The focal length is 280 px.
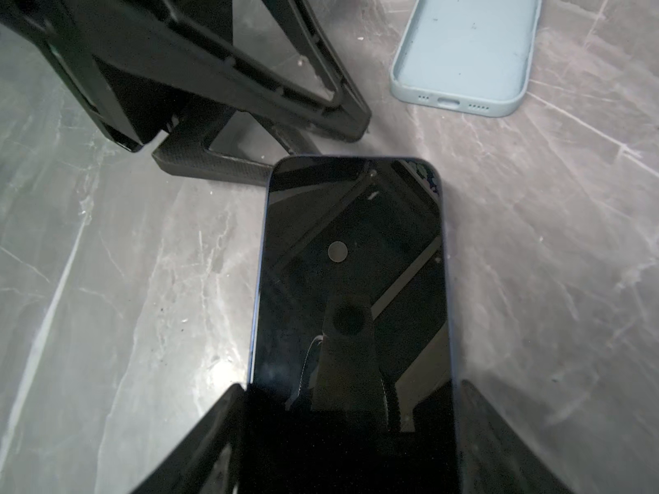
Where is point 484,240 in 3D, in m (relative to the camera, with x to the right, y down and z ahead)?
(0.072, -0.003, 0.124)

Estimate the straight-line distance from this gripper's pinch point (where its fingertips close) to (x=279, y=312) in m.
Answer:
0.036

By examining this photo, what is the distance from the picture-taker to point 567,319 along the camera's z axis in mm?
107

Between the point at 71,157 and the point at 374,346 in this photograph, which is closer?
the point at 374,346

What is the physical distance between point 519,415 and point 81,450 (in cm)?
17.8

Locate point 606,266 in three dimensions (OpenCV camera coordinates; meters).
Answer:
(0.118, 0.008, 0.111)

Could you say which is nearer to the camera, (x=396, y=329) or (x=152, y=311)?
(x=396, y=329)

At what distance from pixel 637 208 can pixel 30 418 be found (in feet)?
0.944

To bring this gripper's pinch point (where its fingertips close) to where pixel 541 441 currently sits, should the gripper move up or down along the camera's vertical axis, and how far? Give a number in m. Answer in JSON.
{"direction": "down", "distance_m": 0.018}

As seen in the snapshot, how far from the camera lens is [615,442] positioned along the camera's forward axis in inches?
3.64

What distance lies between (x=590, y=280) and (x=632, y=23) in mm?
162

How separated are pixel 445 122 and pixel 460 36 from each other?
6.7cm

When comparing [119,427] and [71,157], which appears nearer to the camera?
[119,427]

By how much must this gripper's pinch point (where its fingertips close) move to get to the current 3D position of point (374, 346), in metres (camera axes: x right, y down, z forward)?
(0.012, -0.014, 0.006)

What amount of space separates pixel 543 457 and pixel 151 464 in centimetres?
14.9

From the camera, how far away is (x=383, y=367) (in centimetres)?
9.9

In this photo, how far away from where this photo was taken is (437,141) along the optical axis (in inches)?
5.77

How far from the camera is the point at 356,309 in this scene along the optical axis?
10.5 cm

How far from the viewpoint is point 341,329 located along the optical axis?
0.340 ft

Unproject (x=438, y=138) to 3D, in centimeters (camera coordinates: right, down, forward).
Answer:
(6.0, -5.6, 14.7)

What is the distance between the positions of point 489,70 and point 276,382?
0.626 feet

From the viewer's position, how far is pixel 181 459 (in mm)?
64

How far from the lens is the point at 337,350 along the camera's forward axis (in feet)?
0.334

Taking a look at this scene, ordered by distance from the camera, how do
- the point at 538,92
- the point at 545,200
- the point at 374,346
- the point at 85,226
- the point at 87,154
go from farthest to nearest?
the point at 87,154
the point at 85,226
the point at 538,92
the point at 545,200
the point at 374,346

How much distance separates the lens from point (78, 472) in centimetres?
12.3

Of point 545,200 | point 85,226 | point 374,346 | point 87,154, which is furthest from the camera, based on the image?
point 87,154

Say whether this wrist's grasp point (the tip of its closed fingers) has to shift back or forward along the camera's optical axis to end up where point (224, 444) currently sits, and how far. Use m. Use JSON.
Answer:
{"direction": "back", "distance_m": 0.023}
